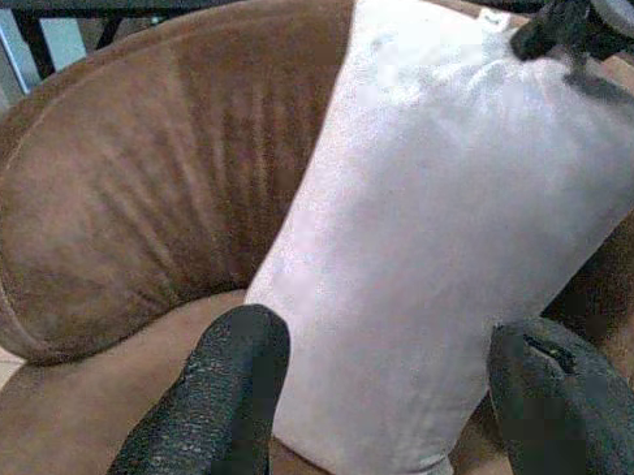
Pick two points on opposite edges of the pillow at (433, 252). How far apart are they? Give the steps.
Real size ≈ 39.4 cm
Opposite edges: (323, 467), (531, 62)
Apparent size = √((531 − 323)² + (467 − 62)²) = 455 px
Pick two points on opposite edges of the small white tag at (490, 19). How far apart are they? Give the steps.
Real size ≈ 2.7 cm
Opposite edges: (478, 17), (508, 24)
Apparent size = √((508 − 478)² + (24 − 17)²) = 31 px
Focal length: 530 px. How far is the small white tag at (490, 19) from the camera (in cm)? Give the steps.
Depth = focal length × real size / apparent size = 530 × 2.7 / 31 = 46.2 cm
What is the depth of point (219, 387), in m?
0.070
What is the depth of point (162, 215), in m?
0.708
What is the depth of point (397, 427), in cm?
47.5
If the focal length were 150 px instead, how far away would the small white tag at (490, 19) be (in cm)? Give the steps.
Depth = focal length × real size / apparent size = 150 × 2.7 / 31 = 13.1 cm
